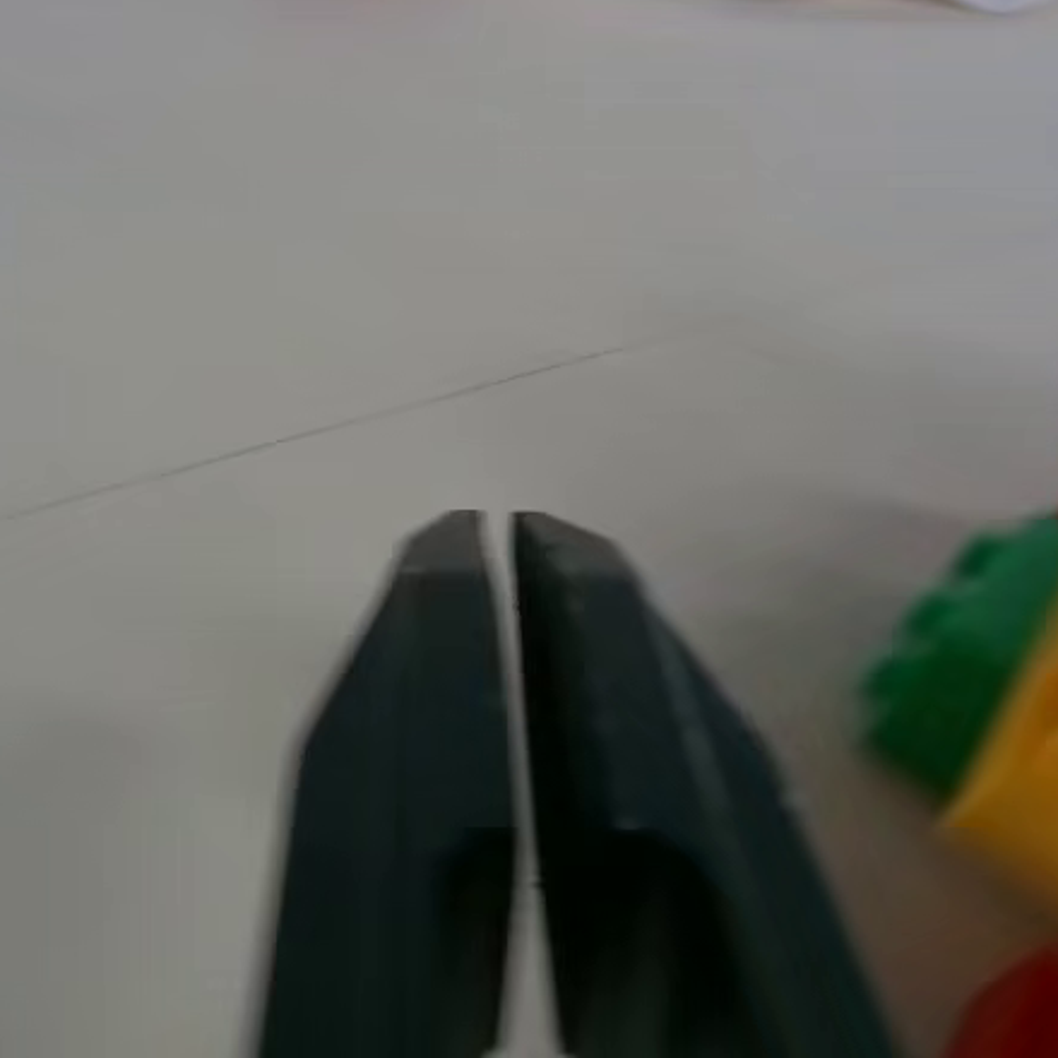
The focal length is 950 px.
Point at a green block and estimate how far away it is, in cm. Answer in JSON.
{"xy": [950, 650], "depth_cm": 11.3}
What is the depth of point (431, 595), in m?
0.077
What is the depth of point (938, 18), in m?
0.364
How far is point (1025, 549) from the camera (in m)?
0.121
